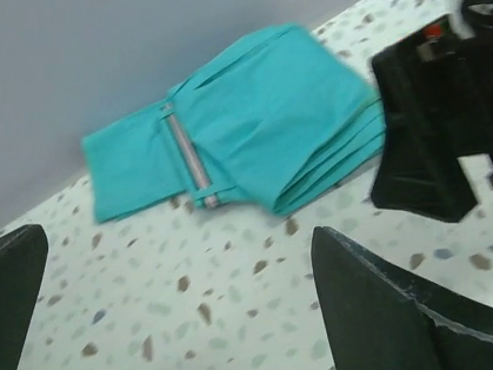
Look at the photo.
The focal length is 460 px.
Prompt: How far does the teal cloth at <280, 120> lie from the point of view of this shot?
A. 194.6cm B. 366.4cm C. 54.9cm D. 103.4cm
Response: C

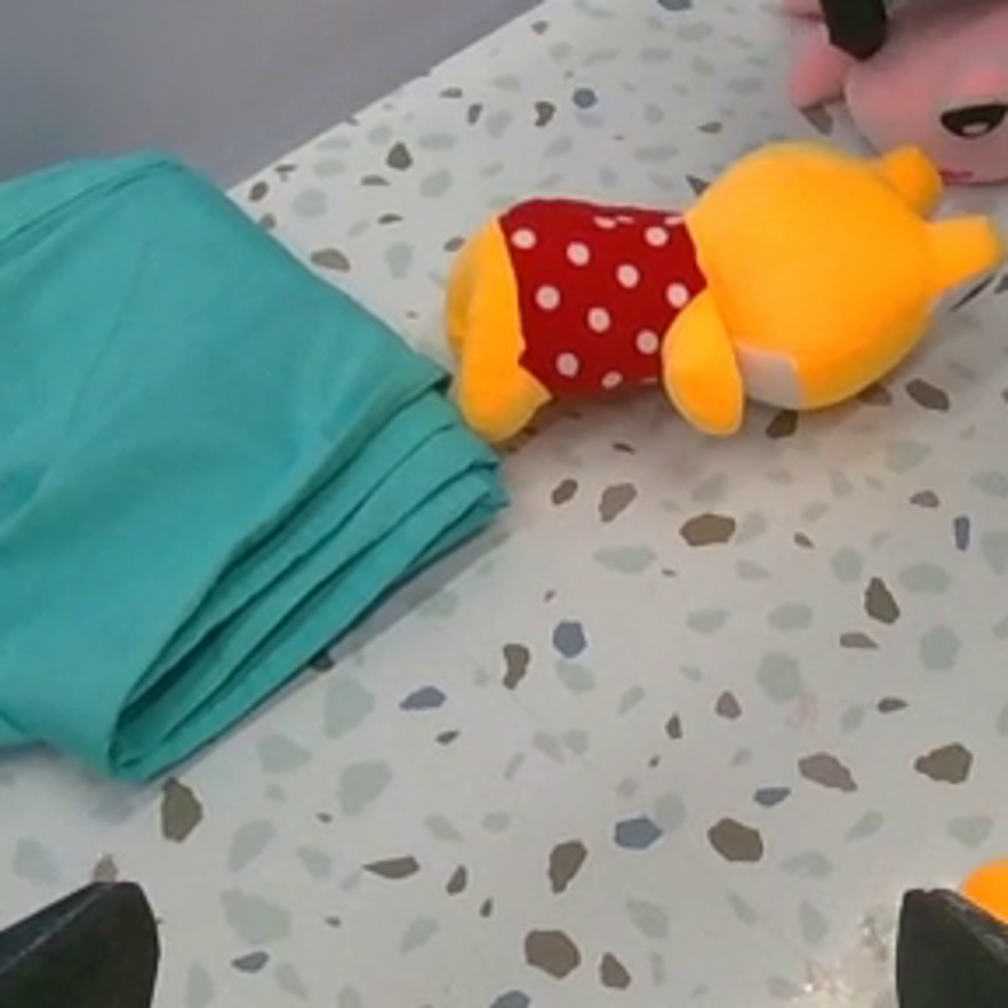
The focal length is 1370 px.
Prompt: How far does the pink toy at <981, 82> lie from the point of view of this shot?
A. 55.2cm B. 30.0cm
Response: A

